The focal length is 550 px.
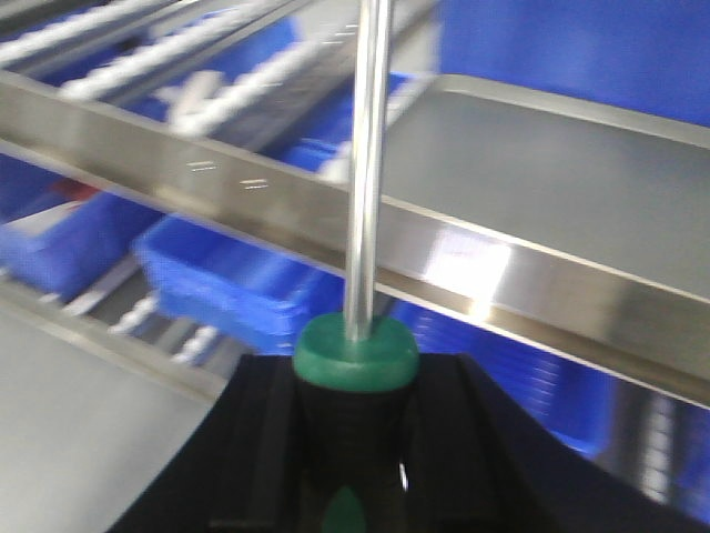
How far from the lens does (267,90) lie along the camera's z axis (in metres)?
0.563

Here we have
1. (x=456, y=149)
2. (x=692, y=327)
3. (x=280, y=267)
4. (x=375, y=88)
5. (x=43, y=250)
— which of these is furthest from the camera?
(x=280, y=267)

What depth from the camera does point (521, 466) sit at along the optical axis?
74 mm

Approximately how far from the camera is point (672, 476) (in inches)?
35.09

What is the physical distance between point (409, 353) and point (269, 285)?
3.452 ft

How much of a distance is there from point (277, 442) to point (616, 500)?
0.046 m

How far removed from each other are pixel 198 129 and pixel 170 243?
57.6cm

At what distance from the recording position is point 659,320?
1.224 ft

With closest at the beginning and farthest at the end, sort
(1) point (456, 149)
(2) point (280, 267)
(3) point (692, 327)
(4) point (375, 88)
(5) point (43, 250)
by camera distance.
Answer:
(4) point (375, 88) → (3) point (692, 327) → (1) point (456, 149) → (5) point (43, 250) → (2) point (280, 267)

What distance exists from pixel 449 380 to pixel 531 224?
0.355 metres

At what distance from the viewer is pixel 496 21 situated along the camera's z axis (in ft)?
1.874

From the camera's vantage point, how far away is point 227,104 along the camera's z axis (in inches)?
21.25

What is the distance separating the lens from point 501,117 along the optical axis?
0.541 meters

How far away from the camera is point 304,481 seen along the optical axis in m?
0.101

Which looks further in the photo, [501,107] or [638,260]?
[501,107]

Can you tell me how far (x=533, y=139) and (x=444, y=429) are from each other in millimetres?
471

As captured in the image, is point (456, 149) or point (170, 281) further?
point (170, 281)

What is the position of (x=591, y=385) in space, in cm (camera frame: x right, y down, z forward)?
(36.8, 21.6, 85.8)

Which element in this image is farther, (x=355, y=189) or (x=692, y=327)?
(x=692, y=327)

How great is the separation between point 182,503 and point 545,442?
0.052 meters

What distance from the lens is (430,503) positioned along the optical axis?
71mm

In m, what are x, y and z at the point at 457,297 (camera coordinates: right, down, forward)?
(0.088, 0.043, 0.470)

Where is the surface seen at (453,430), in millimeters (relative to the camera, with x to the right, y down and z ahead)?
(15, 29, 87)
